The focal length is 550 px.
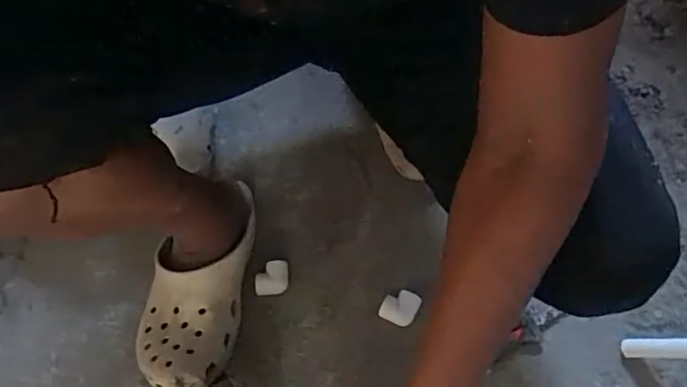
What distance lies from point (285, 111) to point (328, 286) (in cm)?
27.5

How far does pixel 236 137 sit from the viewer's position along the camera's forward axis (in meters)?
0.815

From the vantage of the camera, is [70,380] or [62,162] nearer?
[62,162]

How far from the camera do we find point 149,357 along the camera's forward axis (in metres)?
0.619

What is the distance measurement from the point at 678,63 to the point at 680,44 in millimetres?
43

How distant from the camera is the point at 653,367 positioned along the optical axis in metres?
0.648

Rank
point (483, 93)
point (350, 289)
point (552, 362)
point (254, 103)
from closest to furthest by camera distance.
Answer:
point (483, 93)
point (552, 362)
point (350, 289)
point (254, 103)

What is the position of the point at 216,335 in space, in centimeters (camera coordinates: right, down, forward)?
(-14.7, 16.5, 63.7)

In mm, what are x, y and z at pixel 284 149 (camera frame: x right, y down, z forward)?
(-86, -64, 800)

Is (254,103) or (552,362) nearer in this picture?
(552,362)

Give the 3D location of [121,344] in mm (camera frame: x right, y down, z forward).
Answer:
(-277, 189, 686)

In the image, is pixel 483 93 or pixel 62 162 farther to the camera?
pixel 483 93

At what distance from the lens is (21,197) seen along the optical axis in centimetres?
30.8

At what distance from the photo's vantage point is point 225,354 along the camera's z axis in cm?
63.6

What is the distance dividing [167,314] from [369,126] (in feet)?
1.234

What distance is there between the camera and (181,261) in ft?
2.183

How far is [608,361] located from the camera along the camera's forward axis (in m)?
0.652

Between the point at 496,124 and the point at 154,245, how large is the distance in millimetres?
510

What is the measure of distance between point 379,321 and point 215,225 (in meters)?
0.240

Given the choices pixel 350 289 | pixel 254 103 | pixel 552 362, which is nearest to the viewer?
pixel 552 362

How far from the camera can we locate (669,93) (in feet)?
2.632

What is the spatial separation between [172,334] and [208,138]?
272mm

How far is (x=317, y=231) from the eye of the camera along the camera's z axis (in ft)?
2.437
